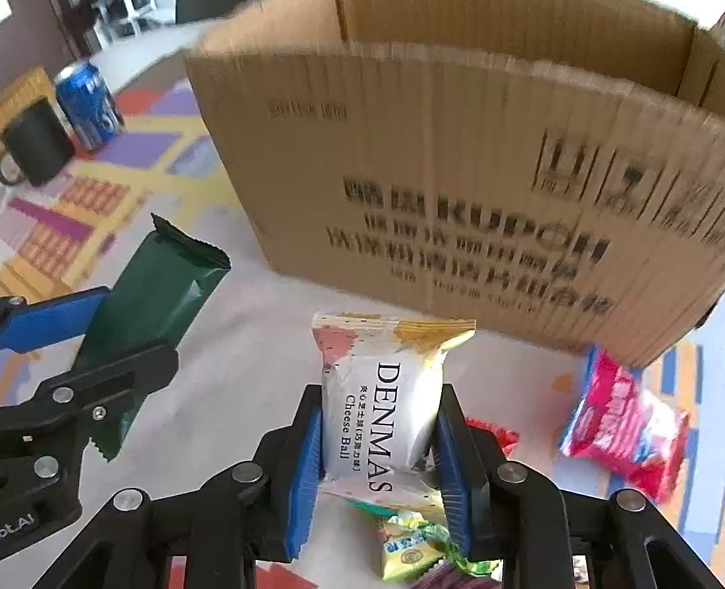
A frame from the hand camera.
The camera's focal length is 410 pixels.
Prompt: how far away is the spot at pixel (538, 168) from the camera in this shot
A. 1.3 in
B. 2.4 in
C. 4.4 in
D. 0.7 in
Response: C

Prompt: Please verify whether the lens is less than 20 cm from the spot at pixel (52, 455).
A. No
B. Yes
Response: B

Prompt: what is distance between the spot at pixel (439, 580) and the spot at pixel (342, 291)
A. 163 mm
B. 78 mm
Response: A

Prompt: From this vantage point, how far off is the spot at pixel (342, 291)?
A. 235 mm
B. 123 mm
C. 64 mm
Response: A

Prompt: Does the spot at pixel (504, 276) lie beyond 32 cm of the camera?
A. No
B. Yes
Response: A

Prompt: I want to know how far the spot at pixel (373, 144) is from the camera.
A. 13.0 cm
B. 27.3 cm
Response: A

